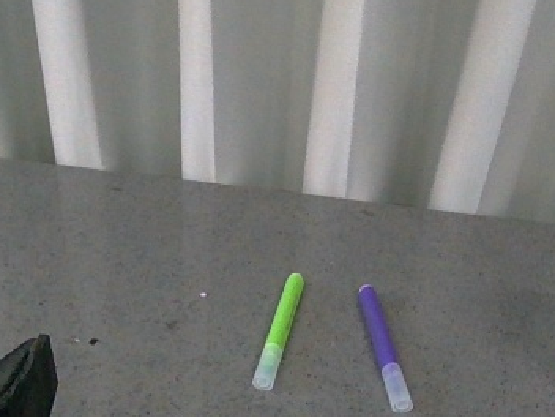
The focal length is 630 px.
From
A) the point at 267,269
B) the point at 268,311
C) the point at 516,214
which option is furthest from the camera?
the point at 516,214

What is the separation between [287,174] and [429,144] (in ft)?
0.532

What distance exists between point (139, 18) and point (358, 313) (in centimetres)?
38.1

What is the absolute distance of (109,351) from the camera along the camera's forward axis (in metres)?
0.474

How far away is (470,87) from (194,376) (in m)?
0.401

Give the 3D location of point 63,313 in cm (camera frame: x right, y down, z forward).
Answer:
(-17.7, 8.7, 50.9)

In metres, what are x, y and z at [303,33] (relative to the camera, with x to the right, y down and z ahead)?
(0.026, -0.177, 0.649)

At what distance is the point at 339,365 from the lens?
479mm

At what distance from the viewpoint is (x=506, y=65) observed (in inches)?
24.24

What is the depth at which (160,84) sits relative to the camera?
0.695 m

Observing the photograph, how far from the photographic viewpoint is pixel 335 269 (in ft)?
1.938

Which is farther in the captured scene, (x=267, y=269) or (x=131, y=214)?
(x=131, y=214)

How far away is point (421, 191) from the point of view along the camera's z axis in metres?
0.739

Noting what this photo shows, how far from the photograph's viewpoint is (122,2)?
0.654m

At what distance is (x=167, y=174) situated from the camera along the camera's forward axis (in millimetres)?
747

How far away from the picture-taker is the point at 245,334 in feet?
1.651

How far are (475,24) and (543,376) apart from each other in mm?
335

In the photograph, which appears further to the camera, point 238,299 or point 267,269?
point 267,269

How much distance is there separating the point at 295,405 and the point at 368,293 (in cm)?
14.0

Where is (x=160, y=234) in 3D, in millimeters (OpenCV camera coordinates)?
(-117, 26, 623)

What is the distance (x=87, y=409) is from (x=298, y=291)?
0.203 meters

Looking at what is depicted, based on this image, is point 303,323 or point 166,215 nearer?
point 303,323

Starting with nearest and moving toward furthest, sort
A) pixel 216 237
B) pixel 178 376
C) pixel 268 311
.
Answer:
pixel 178 376
pixel 268 311
pixel 216 237
